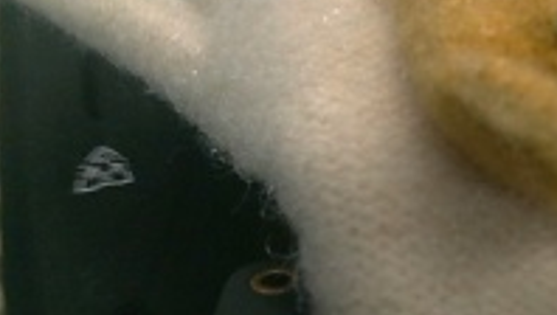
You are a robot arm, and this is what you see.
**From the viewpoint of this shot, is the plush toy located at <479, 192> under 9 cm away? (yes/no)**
Yes

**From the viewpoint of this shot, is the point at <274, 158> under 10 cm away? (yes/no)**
Yes

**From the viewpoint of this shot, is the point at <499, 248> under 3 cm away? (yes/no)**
No

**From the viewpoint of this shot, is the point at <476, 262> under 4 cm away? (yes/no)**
No

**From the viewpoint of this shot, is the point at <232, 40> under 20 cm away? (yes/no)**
Yes

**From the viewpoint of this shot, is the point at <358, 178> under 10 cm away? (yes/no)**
Yes

